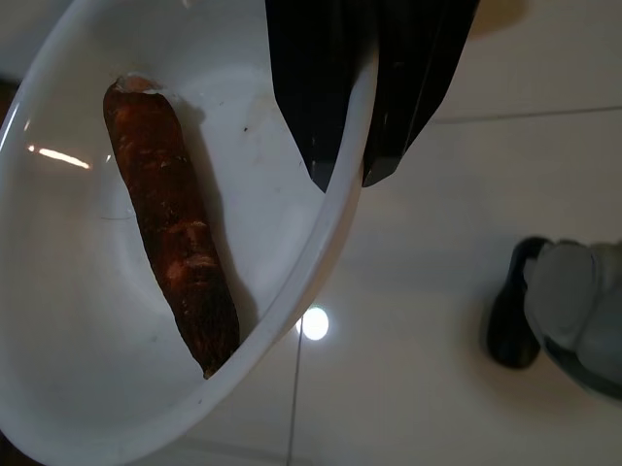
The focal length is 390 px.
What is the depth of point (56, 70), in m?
0.154
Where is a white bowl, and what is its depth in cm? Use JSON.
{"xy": [102, 383], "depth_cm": 12.8}
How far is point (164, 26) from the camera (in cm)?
14.2
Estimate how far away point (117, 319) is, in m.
0.148
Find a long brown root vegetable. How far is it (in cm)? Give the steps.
Location: (154, 164)
Edges: (141, 234), (205, 215)
Size in pixels = sqrt((205 - 141)^2 + (234 - 215)^2) = 67 px
Real size: about 2.2 cm
Distance from the camera = focal length * real size / size in pixels = 390 * 2.2 / 67 = 12.8 cm
